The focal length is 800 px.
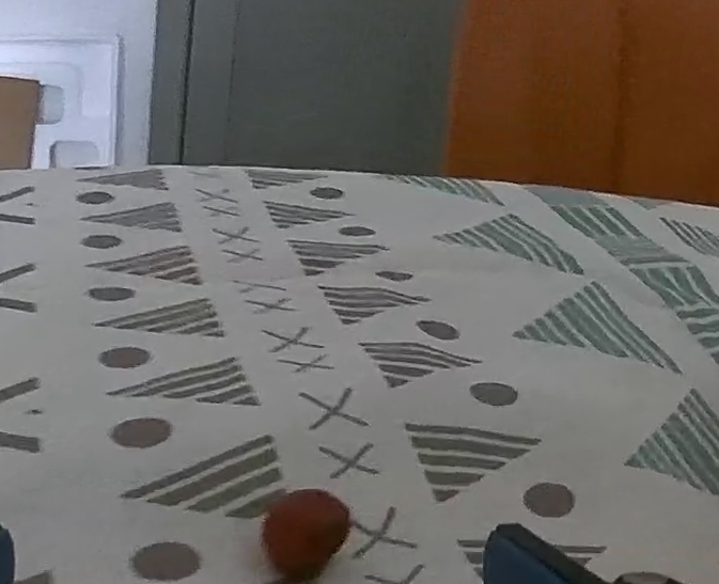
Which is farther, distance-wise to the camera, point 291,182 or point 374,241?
point 291,182

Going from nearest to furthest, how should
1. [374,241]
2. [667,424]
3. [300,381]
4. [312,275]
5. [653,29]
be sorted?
[300,381]
[667,424]
[312,275]
[374,241]
[653,29]

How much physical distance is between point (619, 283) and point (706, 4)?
58.3cm

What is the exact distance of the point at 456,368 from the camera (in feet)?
0.980

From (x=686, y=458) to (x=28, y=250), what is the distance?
0.290 m

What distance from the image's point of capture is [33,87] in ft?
4.741

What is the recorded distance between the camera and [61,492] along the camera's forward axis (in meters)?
0.213

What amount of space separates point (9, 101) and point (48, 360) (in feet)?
4.490

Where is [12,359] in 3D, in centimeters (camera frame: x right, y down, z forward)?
(-12.3, 2.3, 26.3)

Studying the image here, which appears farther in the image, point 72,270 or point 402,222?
point 402,222

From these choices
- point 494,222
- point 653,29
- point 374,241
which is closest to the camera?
point 374,241

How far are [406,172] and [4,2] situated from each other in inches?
37.66

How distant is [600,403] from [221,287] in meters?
0.162

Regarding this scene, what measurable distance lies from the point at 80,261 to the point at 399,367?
148 millimetres

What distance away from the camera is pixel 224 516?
22.0 cm

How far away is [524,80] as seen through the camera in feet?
2.290

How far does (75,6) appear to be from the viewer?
1441 millimetres

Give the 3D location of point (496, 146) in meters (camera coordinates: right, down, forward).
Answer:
(0.120, -0.126, 0.680)

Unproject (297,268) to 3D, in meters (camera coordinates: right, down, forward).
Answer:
(-0.028, -0.011, 0.355)

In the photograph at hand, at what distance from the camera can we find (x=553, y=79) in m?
0.728

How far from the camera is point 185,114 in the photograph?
1611 millimetres

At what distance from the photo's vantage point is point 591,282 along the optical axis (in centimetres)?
39.2

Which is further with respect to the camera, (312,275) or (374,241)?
(374,241)
